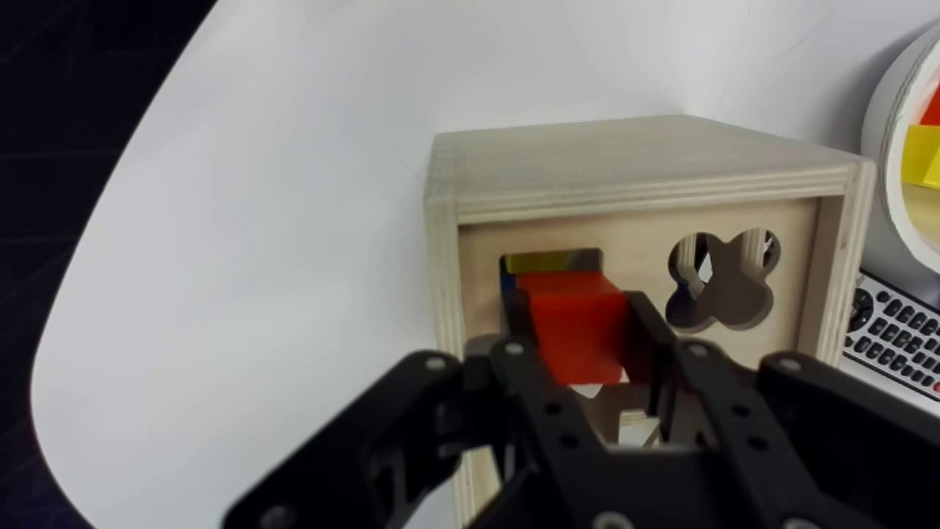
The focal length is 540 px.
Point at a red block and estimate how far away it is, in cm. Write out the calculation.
Location: (579, 306)
Endpoints: (572, 271), (574, 383)
Size in pixels = √((574 − 572)² + (383 − 271)²) = 112 px
True size ≈ 3.6 cm
Depth = focal length × true size ÷ size in pixels = 540 × 3.6 ÷ 112 = 17.4 cm
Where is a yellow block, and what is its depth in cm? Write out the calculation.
Location: (919, 164)
Endpoints: (920, 125), (920, 185)
Size in pixels = 185 − 125 = 60 px
True size ≈ 3.1 cm
Depth = focal length × true size ÷ size in pixels = 540 × 3.1 ÷ 60 = 27.9 cm
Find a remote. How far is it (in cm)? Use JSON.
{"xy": [892, 339], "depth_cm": 33.0}
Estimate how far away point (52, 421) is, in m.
0.334
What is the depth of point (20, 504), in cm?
125.9
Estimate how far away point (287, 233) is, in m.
0.304
